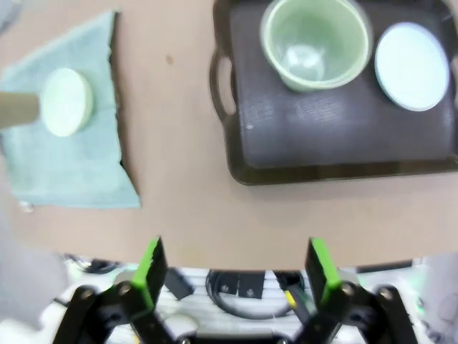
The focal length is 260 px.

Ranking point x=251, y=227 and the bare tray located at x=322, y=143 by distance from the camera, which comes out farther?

Point x=251, y=227

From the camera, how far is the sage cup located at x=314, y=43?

About 290 mm

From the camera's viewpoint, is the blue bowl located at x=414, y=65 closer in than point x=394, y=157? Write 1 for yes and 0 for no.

1

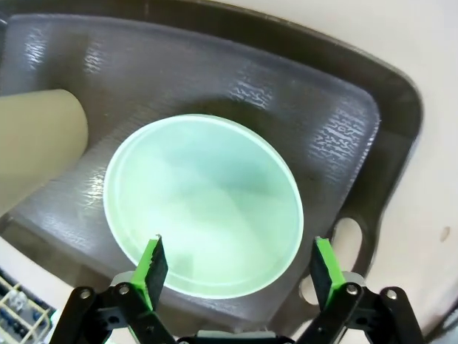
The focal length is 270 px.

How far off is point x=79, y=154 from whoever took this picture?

About 198 mm

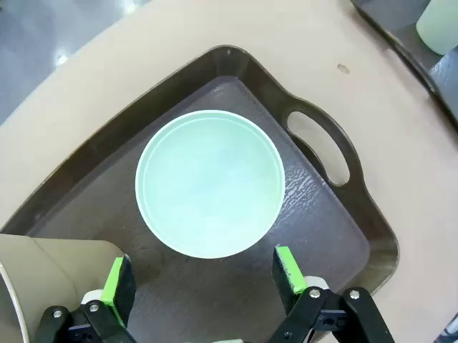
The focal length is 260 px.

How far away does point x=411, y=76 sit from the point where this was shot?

About 257 mm

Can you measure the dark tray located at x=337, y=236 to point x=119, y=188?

About 223 mm

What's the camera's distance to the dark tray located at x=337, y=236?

About 231 mm

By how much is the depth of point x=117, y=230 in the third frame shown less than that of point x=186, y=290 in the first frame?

384 mm

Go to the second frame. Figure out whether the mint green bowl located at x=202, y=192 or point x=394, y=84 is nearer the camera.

Point x=394, y=84

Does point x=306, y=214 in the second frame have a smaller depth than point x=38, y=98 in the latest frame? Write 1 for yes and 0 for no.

1

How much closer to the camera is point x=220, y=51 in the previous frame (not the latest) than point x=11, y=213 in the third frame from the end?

388 mm

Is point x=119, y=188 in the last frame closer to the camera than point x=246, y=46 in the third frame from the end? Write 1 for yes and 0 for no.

1

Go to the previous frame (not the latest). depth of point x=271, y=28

About 131 mm

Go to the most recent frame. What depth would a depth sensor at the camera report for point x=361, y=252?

About 228 mm

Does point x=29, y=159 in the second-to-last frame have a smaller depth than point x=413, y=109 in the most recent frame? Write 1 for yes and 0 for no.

1

